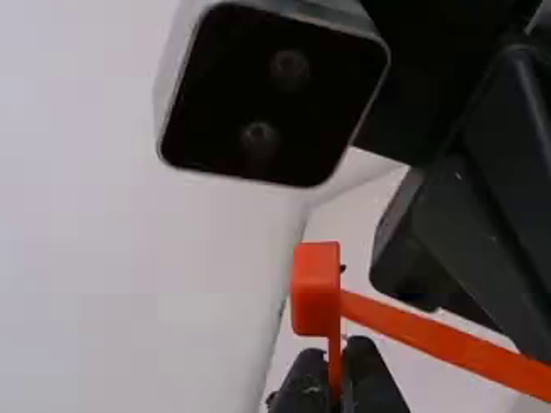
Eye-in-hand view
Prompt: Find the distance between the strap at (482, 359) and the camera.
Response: Somewhere near 9 cm.

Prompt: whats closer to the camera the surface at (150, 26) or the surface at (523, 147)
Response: The surface at (523, 147), I think.

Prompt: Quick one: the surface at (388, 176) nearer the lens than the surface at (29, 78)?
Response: no

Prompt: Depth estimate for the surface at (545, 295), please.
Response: That's 11 cm.

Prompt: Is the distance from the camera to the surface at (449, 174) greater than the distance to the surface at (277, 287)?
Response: no

